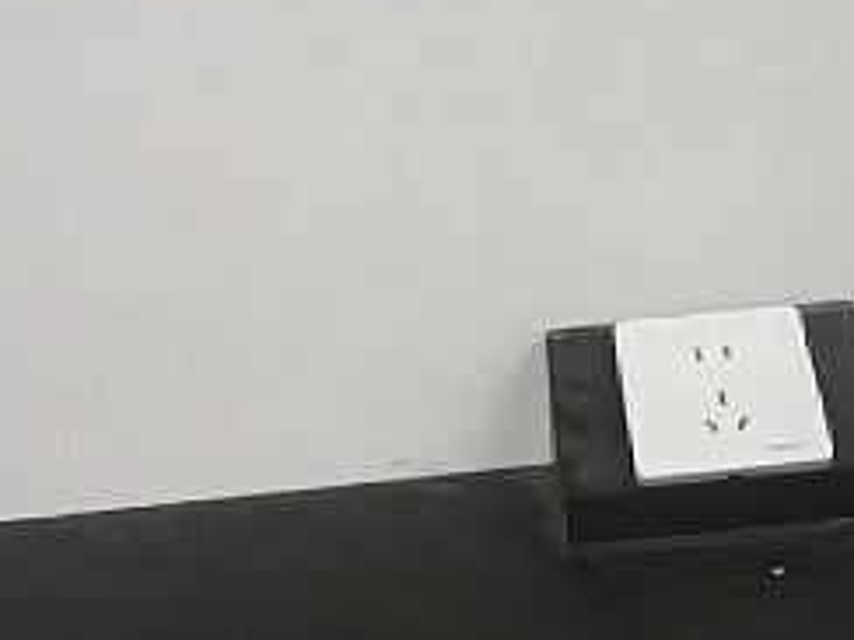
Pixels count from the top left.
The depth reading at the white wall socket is 30 inches.
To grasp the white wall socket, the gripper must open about 3 inches.
